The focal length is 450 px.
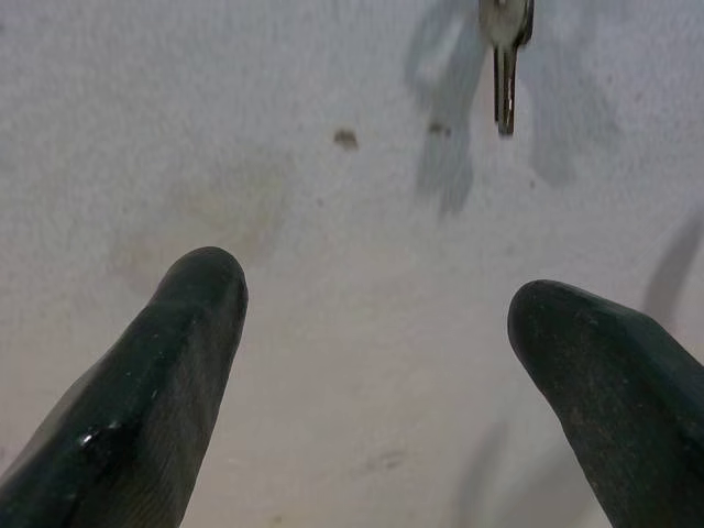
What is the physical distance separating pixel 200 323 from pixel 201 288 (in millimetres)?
11

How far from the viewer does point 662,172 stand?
0.18 meters

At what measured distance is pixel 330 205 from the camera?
0.16 metres

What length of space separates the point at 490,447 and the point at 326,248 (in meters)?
0.16

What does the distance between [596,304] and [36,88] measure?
154mm

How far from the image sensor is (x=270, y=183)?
0.15m

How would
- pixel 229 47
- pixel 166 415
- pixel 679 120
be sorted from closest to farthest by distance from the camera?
pixel 166 415 < pixel 229 47 < pixel 679 120

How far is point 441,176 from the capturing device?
164 millimetres

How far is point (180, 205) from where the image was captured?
15.2 centimetres

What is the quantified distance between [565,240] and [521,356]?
0.10 meters

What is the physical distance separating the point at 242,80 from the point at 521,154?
0.332 feet

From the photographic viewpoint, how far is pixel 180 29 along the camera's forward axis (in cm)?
12.5

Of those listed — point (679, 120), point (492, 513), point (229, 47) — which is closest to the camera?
point (229, 47)

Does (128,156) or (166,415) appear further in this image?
(128,156)

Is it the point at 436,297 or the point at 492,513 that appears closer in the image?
the point at 436,297

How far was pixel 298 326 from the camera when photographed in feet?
0.62

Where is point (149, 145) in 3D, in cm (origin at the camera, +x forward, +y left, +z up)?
(14.0, 6.5, 3.6)

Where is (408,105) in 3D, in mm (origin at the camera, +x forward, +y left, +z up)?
(148, -17, 52)

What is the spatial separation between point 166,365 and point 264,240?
105mm

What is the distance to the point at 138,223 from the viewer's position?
153mm

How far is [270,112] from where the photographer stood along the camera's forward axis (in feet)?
0.47

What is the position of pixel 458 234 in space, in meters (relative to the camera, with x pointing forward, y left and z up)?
(0.178, -0.041, 0.011)
